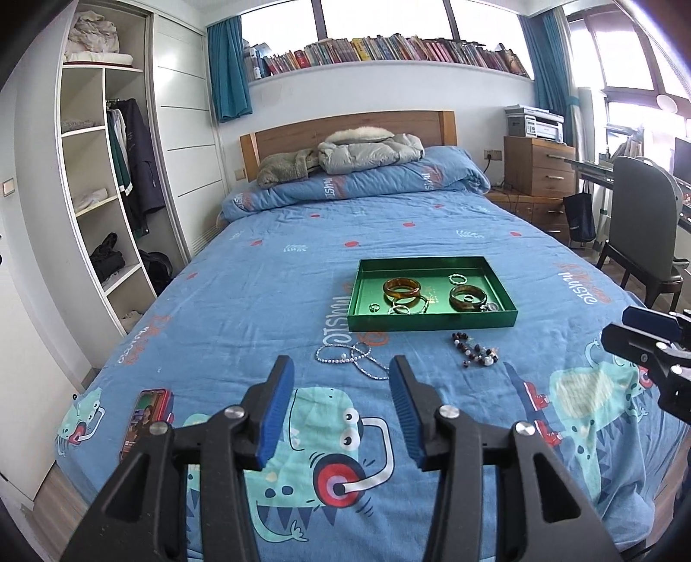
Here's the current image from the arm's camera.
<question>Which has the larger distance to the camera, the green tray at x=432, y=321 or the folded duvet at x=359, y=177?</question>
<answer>the folded duvet</answer>
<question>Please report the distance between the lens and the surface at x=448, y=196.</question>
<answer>1230 millimeters</answer>
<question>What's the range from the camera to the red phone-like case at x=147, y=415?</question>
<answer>327 millimeters</answer>
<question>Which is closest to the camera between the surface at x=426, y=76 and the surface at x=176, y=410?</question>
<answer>the surface at x=176, y=410</answer>
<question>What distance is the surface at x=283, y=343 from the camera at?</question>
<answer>445 millimeters</answer>
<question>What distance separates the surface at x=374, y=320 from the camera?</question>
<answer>429 millimeters</answer>
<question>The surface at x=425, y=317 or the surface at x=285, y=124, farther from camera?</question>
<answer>the surface at x=285, y=124</answer>
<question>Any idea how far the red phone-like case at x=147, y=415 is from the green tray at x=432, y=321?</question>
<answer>516 millimeters</answer>
